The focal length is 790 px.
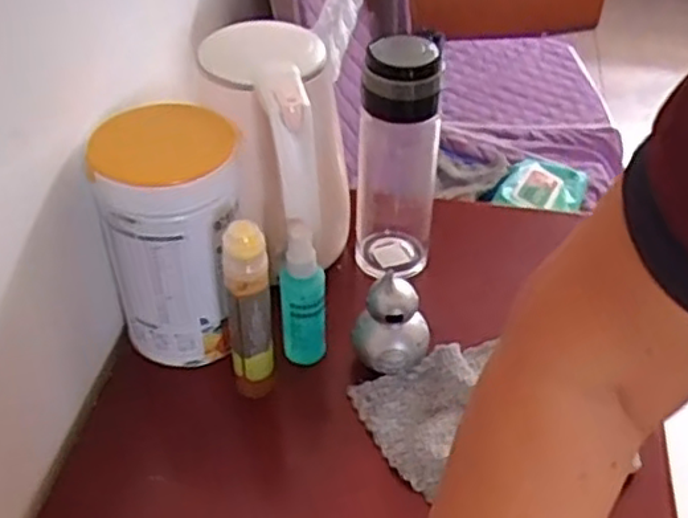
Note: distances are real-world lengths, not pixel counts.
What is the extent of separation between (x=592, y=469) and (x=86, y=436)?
41.4 cm

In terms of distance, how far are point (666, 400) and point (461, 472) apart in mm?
94

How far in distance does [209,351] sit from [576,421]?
15.23 inches

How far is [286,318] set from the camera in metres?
0.634

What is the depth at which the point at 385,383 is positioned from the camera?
640 mm

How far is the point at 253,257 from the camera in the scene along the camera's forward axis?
54.6cm

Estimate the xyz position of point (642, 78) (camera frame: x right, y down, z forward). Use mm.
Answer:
(948, -571, 2547)

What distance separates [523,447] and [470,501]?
0.034 metres

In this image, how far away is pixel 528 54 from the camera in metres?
1.751

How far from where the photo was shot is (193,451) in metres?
0.616

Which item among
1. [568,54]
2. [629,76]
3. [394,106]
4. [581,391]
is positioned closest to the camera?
[581,391]

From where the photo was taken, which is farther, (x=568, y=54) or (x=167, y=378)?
(x=568, y=54)

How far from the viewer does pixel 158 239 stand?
0.569 m

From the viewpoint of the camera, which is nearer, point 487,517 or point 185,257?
point 487,517

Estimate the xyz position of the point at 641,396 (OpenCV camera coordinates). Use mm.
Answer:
(128, 59, 340)

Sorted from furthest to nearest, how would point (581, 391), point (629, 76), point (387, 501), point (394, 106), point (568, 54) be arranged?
point (629, 76) > point (568, 54) > point (394, 106) > point (387, 501) > point (581, 391)

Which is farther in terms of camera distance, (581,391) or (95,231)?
(95,231)

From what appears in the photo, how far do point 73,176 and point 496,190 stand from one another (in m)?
0.804

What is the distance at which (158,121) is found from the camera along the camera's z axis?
61.2 centimetres

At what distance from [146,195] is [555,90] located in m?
1.262

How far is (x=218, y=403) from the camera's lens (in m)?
0.653

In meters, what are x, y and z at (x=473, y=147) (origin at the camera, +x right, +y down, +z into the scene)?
(0.227, -0.196, 1.406)

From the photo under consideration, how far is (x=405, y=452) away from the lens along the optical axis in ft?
1.922
